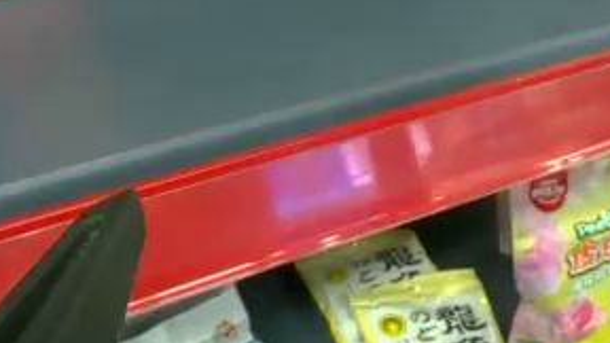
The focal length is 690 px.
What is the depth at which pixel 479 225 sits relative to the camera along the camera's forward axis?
75.7cm

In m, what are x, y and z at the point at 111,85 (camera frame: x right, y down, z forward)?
(-0.069, -0.030, 0.263)

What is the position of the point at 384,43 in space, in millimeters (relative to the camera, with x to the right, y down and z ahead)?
(31, -49, 273)

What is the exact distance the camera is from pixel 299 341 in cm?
66.0

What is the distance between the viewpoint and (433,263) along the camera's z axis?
722mm

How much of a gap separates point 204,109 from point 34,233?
0.068m

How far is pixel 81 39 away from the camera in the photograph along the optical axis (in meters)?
0.292

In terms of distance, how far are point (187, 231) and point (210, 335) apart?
0.408m

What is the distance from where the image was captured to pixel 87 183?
0.731 feet

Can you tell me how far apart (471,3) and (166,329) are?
0.420 meters

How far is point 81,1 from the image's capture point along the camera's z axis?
0.319 meters

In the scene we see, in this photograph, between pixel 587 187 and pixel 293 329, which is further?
pixel 293 329

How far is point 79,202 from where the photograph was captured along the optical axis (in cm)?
22.2

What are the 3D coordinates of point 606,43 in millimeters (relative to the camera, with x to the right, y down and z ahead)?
(118, -50, 270)

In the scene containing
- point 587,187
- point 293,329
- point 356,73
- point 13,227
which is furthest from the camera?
point 293,329

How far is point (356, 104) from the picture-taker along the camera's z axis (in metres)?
0.244

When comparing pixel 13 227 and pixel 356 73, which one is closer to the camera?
pixel 13 227

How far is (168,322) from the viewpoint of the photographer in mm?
607

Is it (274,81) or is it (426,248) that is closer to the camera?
(274,81)

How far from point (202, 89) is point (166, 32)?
0.048 metres

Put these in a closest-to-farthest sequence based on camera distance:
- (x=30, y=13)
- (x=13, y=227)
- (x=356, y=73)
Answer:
(x=13, y=227) < (x=356, y=73) < (x=30, y=13)

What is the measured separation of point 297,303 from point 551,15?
0.468 m

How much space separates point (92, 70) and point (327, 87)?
9.0cm
